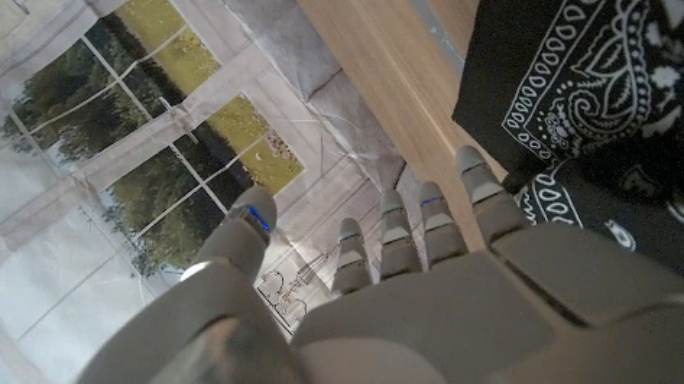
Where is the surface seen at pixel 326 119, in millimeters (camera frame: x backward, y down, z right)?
(-518, -107, -25)

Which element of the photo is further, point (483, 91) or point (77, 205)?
point (77, 205)

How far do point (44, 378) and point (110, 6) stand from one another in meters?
0.459

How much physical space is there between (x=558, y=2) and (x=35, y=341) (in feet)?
1.886

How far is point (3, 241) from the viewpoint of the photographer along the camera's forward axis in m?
0.398

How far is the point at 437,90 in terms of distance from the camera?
0.234 m

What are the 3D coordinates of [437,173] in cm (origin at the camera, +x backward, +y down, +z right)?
(-32.8, -1.7, 9.8)

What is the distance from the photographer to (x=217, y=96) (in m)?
0.494

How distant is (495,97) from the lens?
18.7 cm

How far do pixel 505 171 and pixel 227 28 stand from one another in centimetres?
45.4

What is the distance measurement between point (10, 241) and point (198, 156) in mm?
229

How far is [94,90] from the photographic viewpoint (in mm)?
463

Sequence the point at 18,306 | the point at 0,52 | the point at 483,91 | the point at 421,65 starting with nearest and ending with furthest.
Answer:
the point at 483,91, the point at 421,65, the point at 18,306, the point at 0,52

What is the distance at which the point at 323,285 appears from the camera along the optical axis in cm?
49.2

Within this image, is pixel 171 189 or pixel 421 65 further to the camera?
pixel 171 189

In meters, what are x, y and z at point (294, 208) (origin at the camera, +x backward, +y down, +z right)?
(-0.495, 0.024, -0.073)

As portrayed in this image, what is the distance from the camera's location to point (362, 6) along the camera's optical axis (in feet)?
0.811

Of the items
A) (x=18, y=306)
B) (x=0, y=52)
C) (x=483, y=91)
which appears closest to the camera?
(x=483, y=91)

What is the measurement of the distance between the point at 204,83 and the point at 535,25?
0.464 meters

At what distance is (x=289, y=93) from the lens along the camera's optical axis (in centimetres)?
51.4

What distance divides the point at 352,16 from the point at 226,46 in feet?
0.992

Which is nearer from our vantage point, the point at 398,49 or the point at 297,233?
the point at 398,49

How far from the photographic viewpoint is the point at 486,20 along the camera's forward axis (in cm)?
15.9
